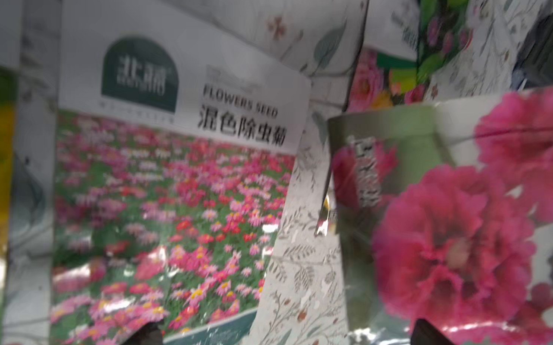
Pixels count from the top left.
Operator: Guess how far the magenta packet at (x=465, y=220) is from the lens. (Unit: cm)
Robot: About 9.9 centimetres from the camera.
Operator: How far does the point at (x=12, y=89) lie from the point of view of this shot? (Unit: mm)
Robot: 81 millimetres.
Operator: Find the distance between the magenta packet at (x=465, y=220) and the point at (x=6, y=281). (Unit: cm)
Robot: My estimate is 17.6 centimetres.
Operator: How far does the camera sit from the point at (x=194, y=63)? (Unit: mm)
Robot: Roughly 111 millimetres.
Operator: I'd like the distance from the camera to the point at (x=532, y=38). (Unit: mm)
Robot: 396 millimetres, roughly.
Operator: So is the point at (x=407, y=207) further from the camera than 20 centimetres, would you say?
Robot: No
